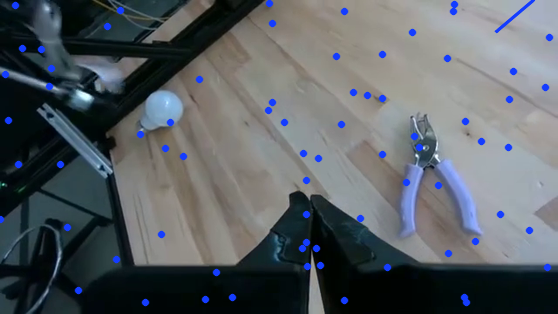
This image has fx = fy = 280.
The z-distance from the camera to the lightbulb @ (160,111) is 450 millimetres.
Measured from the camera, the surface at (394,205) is 293 millimetres away.
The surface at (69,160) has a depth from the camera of 559 millimetres.
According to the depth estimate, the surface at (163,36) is 621 millimetres from the camera.
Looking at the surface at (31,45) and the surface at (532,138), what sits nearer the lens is the surface at (532,138).
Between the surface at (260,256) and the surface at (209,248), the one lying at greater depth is the surface at (209,248).
